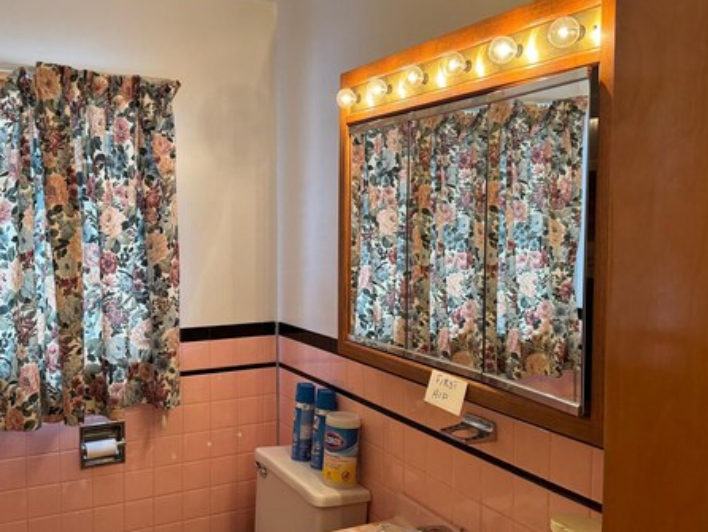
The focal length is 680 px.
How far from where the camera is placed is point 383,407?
6.56 feet

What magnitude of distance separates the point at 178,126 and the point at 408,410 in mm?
1277

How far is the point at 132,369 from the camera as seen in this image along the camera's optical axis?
7.54ft

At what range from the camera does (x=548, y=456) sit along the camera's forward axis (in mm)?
1472

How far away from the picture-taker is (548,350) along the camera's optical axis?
141 centimetres

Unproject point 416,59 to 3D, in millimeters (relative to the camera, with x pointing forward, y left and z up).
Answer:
(1754, -157, 525)

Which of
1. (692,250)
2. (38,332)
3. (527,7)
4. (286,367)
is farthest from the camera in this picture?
(286,367)

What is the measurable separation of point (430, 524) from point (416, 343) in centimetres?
48

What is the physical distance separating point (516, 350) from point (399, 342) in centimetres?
42

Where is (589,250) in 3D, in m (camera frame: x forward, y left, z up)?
(1.30, -0.43, 0.03)

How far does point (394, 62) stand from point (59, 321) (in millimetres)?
1303

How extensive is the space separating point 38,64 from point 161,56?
432mm

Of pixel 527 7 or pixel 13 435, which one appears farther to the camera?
pixel 13 435

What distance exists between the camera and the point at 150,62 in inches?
91.2

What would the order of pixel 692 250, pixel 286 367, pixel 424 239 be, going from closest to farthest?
pixel 692 250
pixel 424 239
pixel 286 367

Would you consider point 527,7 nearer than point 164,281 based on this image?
Yes

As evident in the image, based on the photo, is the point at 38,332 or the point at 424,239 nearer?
the point at 424,239

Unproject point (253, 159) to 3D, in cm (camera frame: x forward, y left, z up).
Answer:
(253, 38, 40)

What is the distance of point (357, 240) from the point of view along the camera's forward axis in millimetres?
1990

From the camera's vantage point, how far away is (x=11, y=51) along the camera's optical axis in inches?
82.2

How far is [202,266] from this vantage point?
246cm

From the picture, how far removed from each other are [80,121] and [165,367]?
87 cm

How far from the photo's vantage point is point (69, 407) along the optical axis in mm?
2125
